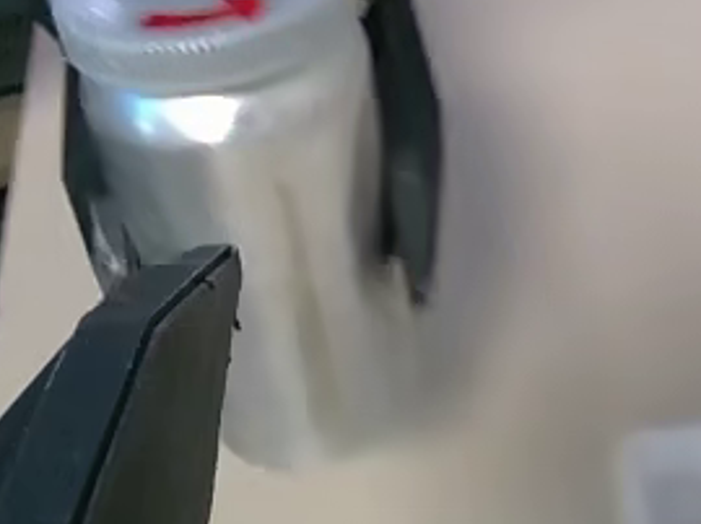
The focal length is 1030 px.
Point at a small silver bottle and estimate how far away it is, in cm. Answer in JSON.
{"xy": [209, 22], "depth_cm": 16.2}
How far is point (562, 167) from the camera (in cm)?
37.2
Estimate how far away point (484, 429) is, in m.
0.306
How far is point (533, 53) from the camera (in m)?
0.417
